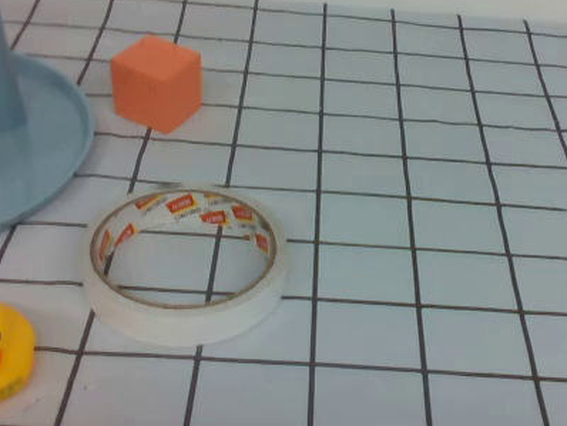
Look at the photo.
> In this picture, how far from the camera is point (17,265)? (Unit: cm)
39.8
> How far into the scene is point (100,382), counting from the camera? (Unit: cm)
34.8
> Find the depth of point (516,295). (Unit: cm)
40.1
